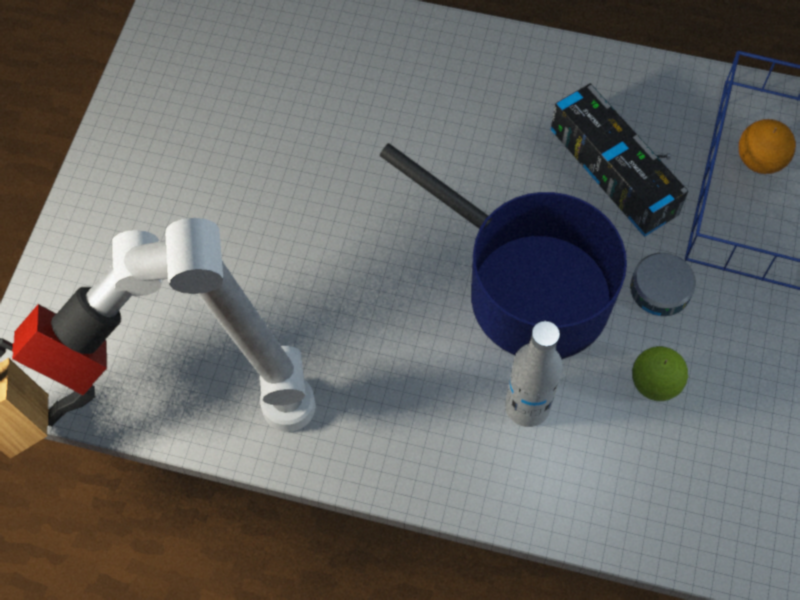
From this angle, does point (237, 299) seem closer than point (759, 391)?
Yes

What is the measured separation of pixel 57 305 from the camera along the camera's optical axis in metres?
1.69

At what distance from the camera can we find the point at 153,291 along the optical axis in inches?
55.71

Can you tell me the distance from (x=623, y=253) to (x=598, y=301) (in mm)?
111

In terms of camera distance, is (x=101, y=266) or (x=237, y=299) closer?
(x=237, y=299)

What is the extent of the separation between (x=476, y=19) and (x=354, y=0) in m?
0.19

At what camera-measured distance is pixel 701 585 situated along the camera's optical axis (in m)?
1.51

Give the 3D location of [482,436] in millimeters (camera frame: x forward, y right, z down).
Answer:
(1601, 108, 179)

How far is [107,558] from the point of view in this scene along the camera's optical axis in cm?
216.1

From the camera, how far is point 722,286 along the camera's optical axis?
1696mm

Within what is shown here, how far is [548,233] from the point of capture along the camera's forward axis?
171.9 cm

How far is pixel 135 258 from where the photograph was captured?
4.396ft

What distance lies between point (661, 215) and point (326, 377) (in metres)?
0.52

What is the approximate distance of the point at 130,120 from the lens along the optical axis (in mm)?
1821

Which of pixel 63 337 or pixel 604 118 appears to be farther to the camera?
pixel 604 118

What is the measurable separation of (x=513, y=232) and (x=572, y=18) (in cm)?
113.2

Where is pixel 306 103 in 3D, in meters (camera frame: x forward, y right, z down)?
(1.833, -0.140, -0.295)
